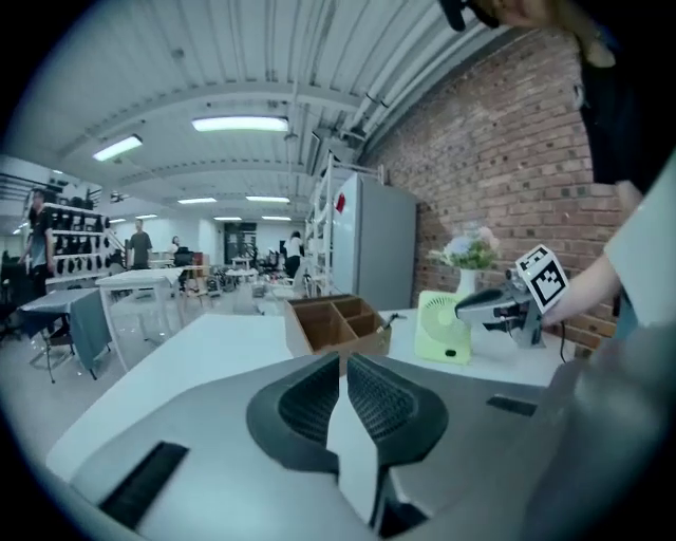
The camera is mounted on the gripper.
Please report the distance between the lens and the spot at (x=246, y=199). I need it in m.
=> 4.011 metres or so.
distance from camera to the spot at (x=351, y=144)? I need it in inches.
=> I'd estimate 75.2 inches.
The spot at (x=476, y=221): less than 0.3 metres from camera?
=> No
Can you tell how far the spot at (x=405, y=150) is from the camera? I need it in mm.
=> It's roughly 1301 millimetres from the lens.
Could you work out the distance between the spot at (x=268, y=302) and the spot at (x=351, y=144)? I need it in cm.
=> roughly 260.1 centimetres
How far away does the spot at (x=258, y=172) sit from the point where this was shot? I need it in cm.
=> 311.8 centimetres, roughly.
